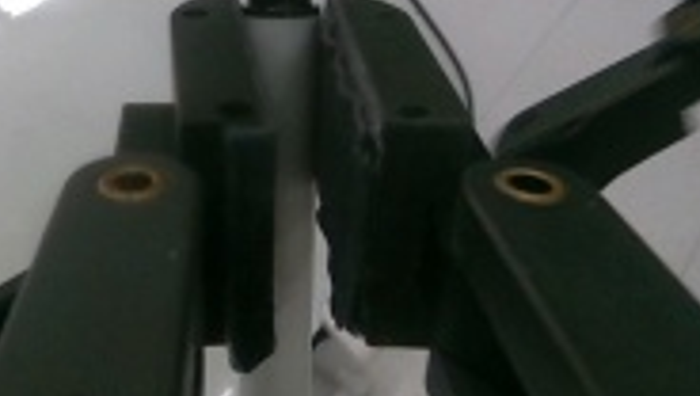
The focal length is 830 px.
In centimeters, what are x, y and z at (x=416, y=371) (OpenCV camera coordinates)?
(2.1, 5.7, 28.5)

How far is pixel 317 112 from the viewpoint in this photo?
0.374ft

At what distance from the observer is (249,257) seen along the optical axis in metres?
0.089

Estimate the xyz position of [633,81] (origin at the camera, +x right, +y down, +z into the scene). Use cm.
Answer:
(5.6, -2.4, 17.4)

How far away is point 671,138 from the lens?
0.179 metres

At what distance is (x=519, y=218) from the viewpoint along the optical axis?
0.079 meters

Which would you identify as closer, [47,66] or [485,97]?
[47,66]

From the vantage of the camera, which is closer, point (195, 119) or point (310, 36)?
point (195, 119)

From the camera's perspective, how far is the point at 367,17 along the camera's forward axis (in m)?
0.109

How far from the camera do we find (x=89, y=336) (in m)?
0.059

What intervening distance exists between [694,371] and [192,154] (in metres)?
0.050

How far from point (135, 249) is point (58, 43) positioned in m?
0.163

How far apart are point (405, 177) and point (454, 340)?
0.70 inches

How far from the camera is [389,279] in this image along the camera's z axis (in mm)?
95

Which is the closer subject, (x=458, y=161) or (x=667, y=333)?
(x=667, y=333)

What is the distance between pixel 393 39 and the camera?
10.3 centimetres
